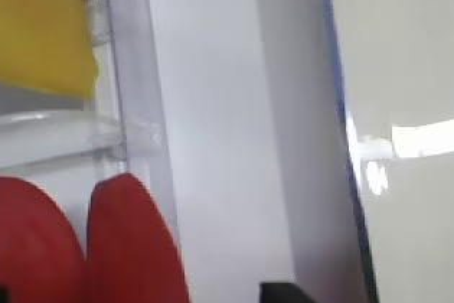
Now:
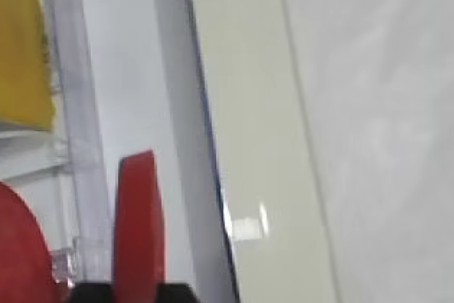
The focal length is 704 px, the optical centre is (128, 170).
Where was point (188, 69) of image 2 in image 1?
[297, 15]
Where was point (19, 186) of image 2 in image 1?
[49, 174]
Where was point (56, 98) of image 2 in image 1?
[101, 52]
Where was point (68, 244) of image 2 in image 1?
hidden
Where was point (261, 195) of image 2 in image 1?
[408, 209]
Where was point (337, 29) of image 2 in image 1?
out of view
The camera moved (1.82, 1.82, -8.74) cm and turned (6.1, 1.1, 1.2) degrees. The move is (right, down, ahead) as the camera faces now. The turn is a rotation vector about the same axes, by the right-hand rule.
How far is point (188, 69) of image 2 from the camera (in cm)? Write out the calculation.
Same point in image 1: (297, 15)
Lens distortion: small
With the camera's turn undone = (297, 15) rotated by (-6.1, -1.1, -1.2) degrees = (277, 89)
Shift in x = 277 - 188 = 89 px
Pixels from centre = 277 - 128 = 149 px
Depth = (focal length * move right - pixels from centre * move ahead) / shift = (704 * 1.82 - 149 * (-8.74)) / 89 = (1281.28 - (-1302.26)) / 89 = 2583.54 / 89 = 29.0 cm
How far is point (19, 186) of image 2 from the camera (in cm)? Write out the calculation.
Same point in image 1: (49, 174)
Lens distortion: small
With the camera's turn undone = (49, 174) rotated by (-6.1, -1.1, -1.2) degrees = (36, 251)
Shift in y = 251 - 186 = 65 px
Pixels from centre = 251 - 170 = 81 px
Depth = (focal length * move down - pixels from centre * move ahead) / shift = (704 * 1.82 - 81 * (-8.74)) / 65 = (1281.28 - (-707.94)) / 65 = 1989.22 / 65 = 30.6 cm
